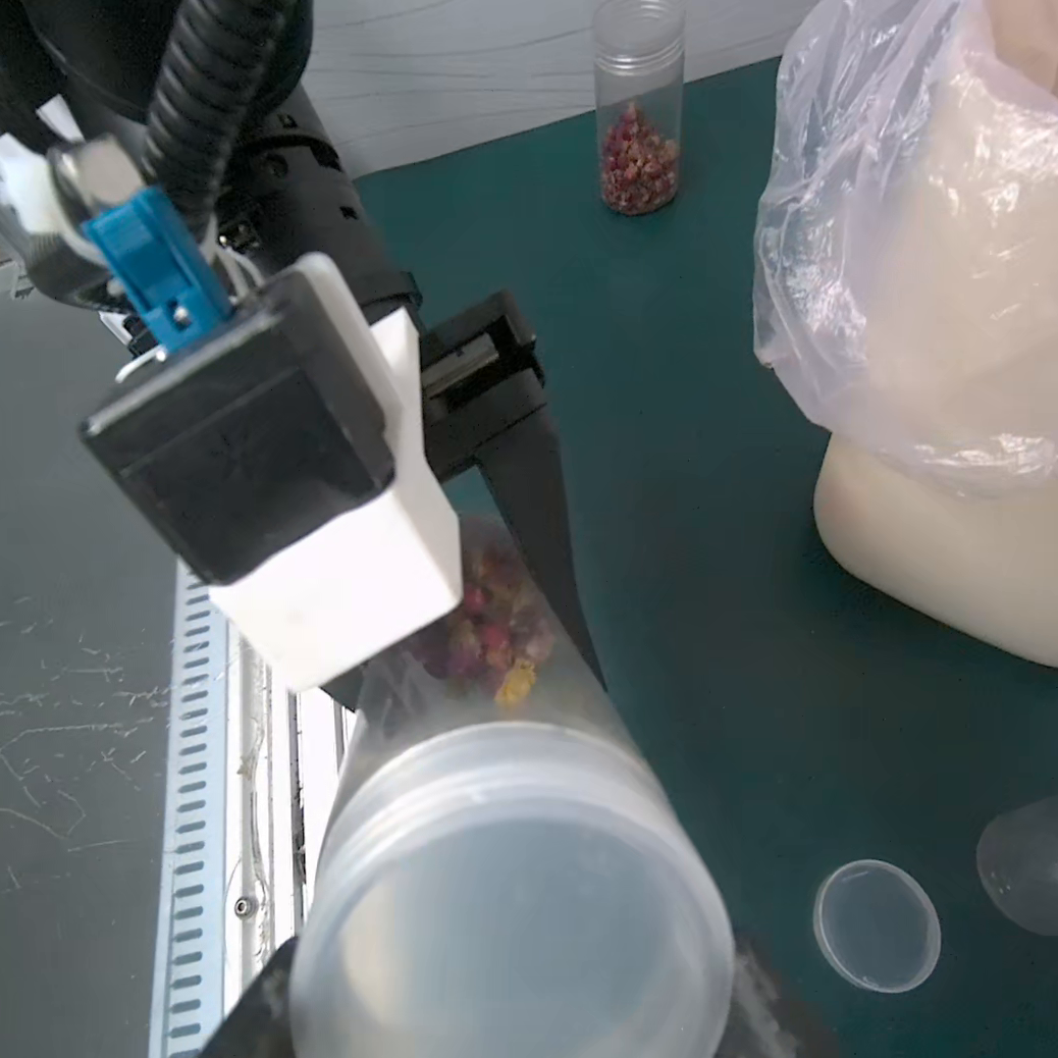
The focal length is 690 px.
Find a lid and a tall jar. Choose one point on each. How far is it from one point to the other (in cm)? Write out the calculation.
Lid: at (878, 930), depth ~ 34.0 cm
Tall jar: at (633, 136), depth ~ 51.5 cm
Offset across the image ~ 48.2 cm
Depth offset = 51.5 - 34.0 = 17.5 cm
Total distance = sqrt(offset across the image**2 + depth offset**2) = sqrt(48.2**2 + 17.5**2) = 51.3 cm
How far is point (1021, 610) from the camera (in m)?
0.331
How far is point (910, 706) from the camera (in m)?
0.384
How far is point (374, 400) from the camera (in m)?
0.086
